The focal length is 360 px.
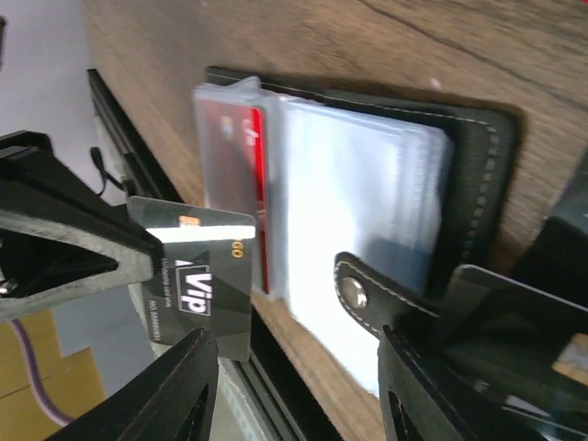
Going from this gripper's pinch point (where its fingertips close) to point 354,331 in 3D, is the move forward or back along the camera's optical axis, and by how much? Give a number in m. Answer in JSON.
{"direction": "forward", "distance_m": 0.032}

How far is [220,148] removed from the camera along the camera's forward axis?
16.7 cm

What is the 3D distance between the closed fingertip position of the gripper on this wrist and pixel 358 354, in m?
0.04

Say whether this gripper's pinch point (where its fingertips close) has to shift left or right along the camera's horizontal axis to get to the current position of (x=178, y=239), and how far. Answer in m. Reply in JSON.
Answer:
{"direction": "left", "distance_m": 0.050}

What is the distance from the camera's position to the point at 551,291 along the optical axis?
0.08m

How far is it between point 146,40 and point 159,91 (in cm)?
3.6

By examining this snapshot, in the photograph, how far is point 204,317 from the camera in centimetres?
17.1

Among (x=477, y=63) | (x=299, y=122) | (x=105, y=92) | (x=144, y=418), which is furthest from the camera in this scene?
(x=105, y=92)

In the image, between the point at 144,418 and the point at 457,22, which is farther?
the point at 457,22

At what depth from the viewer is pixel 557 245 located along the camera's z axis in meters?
0.07

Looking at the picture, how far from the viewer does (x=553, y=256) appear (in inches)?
3.00

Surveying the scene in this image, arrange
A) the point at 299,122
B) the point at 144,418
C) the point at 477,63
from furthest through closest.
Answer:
the point at 299,122, the point at 477,63, the point at 144,418

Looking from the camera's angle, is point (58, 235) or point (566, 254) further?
point (58, 235)

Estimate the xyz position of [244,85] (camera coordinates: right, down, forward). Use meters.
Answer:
(-0.019, -0.054, 0.145)

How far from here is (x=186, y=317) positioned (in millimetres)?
173

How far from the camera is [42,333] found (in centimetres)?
340.9

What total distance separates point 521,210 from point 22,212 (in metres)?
0.17

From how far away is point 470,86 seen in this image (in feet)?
0.27

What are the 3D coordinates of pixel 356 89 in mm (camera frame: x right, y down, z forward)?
(20, -40, 110)

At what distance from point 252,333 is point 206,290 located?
4.28 inches

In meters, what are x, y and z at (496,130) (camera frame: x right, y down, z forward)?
(0.045, -0.020, 0.077)

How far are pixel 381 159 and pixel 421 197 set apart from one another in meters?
0.01

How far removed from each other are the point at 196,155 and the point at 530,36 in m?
0.21

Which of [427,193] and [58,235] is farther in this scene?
[58,235]

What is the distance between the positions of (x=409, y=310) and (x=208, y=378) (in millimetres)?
54

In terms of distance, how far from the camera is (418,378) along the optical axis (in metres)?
0.07

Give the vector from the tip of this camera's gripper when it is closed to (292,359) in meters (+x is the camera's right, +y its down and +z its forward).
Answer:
(-0.001, 0.046, 0.111)
